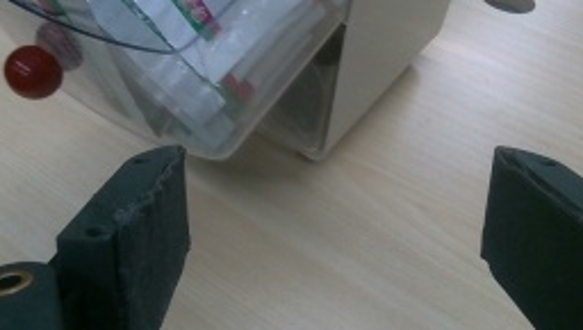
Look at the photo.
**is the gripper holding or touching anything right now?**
nothing, it's open and empty

**Determine whether pixel <115, 199> is positioned farther from the camera than the white housing near <379, 17>.**
no

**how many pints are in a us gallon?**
there are 8 pints in a us gallon.

**What's the straight distance from the white housing near <379, 17> over to pixel <481, 71>? (Unit: cm) Digits only.**
16.5

**How far away does pixel <481, 71> sit from the point where this was shot? (Unit: cm) Digits only.**
35.5

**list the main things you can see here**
gripper fingers, clear drawer, packets, white casing, red knob, wooden surface

**Does pixel <233, 30> sit beyond the 7 cm mark from the camera?**
yes

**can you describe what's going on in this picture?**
a dark two-fingered gripper is open above a pale wood-look surface. past it there's a white unit with a clear drawer or bin pulled out, full of what look like plastic packets. a shiny red ball-shaped knob sticks out on the left.

